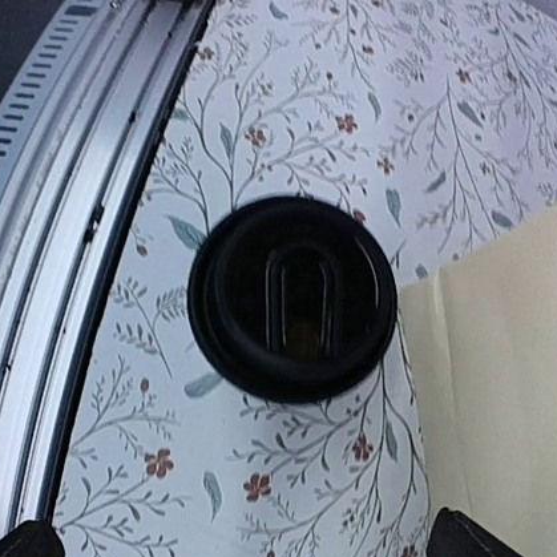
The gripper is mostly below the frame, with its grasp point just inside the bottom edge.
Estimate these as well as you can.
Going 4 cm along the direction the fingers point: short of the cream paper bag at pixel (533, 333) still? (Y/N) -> Y
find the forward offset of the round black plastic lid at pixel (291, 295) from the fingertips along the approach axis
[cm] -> About 9.7 cm, forward only.
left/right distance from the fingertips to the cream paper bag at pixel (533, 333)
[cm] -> 13.3 cm right or so.
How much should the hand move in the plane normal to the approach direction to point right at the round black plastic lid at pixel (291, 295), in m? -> The gripper should go 0.020 m right and 0.021 m up.
